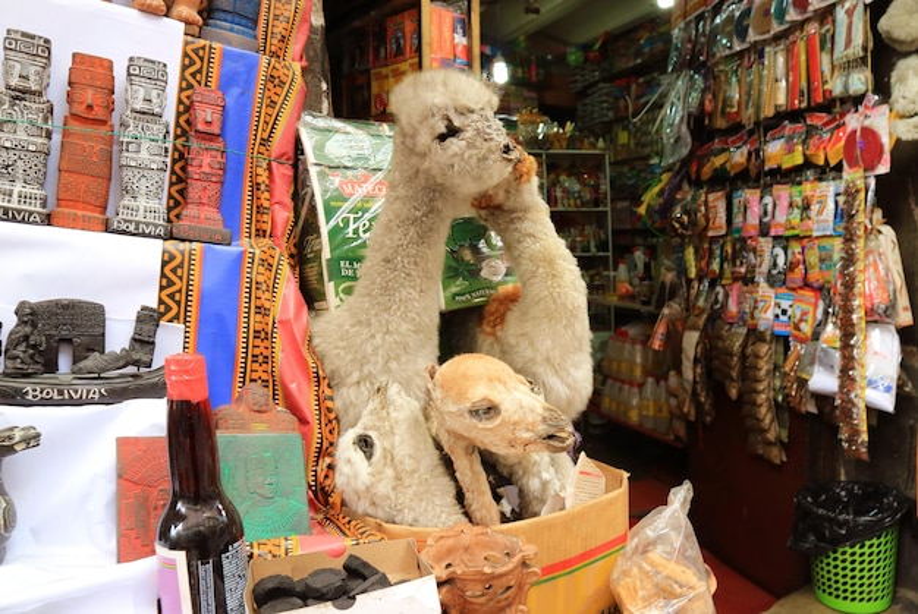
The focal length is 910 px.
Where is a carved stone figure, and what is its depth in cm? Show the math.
Pixel: (144, 151)
Edges: (141, 235), (145, 57)
Size in the image = sqrt((145 - 141)^2 + (235 - 57)^2) = 178 px
Real size ≈ 20.4 cm
Depth = focal length * real size / size in the image = 910 * 20.4 / 178 = 104.3 cm
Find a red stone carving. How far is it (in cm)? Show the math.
Pixel: (87, 145)
Edges: (79, 229), (94, 56)
Size in the image = sqrt((94 - 79)^2 + (229 - 56)^2) = 174 px
Real size ≈ 19.4 cm
Depth = focal length * real size / size in the image = 910 * 19.4 / 174 = 101.5 cm
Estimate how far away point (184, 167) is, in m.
1.121
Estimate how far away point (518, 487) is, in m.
1.112
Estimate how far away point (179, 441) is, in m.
0.790
